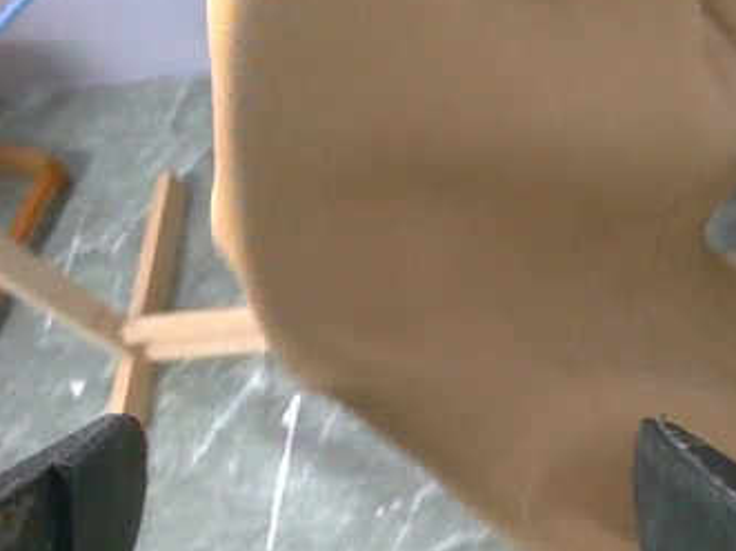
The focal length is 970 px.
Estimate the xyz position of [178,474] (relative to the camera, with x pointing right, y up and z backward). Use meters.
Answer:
(-0.121, -0.129, -0.626)

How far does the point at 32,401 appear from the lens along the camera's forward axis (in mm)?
705

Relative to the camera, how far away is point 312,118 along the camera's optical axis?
0.140 meters

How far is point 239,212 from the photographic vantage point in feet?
0.447

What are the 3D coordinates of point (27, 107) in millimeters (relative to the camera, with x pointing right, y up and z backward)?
(-293, 144, -859)

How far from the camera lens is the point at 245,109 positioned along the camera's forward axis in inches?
5.22

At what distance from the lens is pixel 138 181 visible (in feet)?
2.502

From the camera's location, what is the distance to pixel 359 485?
57.0 cm

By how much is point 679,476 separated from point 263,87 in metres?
0.075

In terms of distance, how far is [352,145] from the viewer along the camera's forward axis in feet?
0.482

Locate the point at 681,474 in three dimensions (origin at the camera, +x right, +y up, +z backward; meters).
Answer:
(0.038, -0.024, -0.115)

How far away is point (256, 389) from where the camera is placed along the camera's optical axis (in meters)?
0.630

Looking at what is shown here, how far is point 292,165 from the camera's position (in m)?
0.140

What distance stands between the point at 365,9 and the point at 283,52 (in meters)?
0.016
